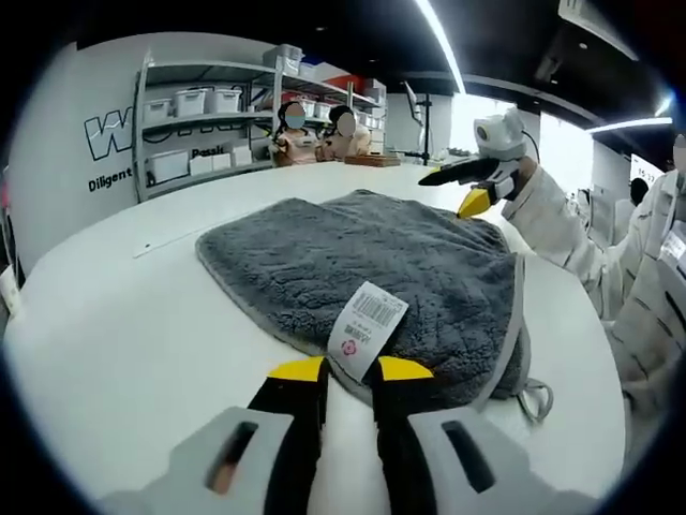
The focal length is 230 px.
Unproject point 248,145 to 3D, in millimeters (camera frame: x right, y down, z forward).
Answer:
(-1169, -1328, 2259)

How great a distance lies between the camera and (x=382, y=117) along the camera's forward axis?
438.6 centimetres

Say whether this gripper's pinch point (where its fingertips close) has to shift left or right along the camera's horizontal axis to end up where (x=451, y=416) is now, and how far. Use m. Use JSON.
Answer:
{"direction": "right", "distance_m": 0.038}

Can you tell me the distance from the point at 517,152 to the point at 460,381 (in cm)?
31.0

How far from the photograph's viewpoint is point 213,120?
180.0cm

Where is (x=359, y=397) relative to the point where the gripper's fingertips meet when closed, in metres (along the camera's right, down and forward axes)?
(0.009, 0.022, -0.022)

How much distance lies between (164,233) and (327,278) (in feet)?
1.086

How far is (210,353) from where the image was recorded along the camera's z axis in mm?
118

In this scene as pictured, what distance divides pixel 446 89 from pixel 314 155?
4833 millimetres

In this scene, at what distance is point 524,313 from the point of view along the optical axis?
0.154 meters

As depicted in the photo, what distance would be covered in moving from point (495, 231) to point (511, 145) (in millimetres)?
149

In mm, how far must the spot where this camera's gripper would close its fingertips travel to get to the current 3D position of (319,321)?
22

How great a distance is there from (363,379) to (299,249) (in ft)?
0.477

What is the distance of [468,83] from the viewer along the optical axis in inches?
140.50

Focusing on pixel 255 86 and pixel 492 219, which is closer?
pixel 492 219

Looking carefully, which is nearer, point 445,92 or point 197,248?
point 197,248

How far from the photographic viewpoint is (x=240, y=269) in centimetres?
18.6

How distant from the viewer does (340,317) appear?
0.126 meters

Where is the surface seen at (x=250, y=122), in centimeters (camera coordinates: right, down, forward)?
(-127.1, -177.1, 239.6)

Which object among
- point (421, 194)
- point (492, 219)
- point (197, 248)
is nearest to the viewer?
point (197, 248)

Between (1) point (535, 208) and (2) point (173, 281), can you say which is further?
(1) point (535, 208)

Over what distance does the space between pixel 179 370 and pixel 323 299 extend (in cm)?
11.2

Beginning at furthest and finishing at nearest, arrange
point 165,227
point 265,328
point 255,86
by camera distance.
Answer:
point 255,86 → point 165,227 → point 265,328

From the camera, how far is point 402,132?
16.403 ft

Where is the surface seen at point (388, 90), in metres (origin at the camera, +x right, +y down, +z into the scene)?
(1.080, -4.373, 4.687)

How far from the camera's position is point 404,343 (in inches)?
4.65

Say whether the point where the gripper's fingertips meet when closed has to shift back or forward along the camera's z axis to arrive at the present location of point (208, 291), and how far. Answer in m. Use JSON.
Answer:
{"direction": "forward", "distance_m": 0.052}
